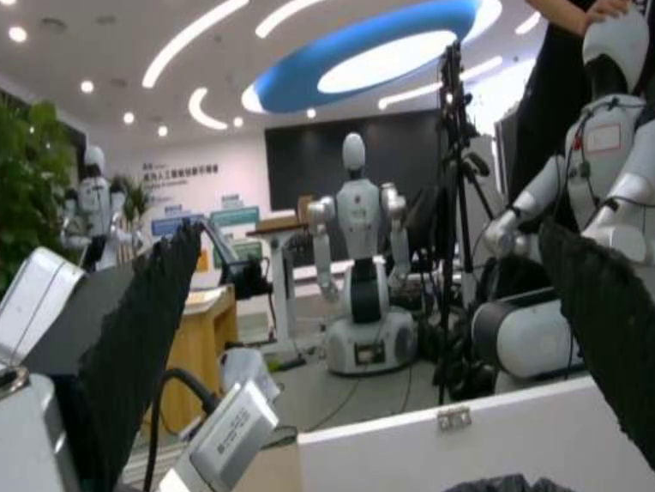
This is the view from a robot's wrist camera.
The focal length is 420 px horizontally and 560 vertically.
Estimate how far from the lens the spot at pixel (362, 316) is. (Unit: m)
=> 2.361m or so.
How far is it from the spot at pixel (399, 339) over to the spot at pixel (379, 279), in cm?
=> Somewhere around 27.6cm.
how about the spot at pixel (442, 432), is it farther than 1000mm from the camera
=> nope
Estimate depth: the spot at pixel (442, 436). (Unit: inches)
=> Roughly 21.6in.
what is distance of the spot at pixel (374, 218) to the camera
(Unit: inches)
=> Approximately 96.3in.
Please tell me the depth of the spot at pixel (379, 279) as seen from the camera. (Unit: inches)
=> Roughly 94.3in.
